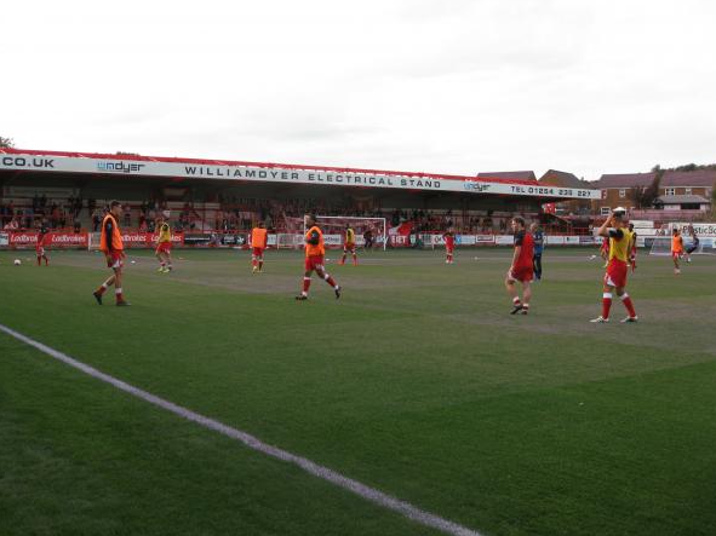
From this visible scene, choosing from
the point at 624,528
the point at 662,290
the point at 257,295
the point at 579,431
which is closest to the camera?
the point at 624,528

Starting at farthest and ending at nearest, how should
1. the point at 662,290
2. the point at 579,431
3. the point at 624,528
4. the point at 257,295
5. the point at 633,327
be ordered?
the point at 662,290
the point at 257,295
the point at 633,327
the point at 579,431
the point at 624,528

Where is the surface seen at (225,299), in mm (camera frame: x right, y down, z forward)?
(-2810, 670, 15191)

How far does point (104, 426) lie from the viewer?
218 inches

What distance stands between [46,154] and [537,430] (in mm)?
44704

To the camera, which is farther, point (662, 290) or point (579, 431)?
point (662, 290)

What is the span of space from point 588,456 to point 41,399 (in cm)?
458

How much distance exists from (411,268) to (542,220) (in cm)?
4542

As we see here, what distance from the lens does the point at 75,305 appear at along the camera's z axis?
44.1 feet

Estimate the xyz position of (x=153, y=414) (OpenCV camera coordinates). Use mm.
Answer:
(-1699, 1217, 5924)

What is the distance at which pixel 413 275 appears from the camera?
79.1 ft

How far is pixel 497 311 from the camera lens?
13.7 metres

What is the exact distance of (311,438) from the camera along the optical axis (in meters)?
5.36

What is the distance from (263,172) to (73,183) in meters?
13.0

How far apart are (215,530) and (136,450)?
4.75 ft

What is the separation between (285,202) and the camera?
57.9m

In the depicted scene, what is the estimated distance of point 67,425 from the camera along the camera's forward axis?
554 cm

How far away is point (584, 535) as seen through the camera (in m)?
3.79

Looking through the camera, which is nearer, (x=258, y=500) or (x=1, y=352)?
(x=258, y=500)

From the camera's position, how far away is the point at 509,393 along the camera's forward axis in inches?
269

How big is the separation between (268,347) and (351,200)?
171 feet

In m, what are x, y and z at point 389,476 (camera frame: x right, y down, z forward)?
(0.20, 1.35, 4.63)

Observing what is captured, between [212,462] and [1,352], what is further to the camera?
[1,352]
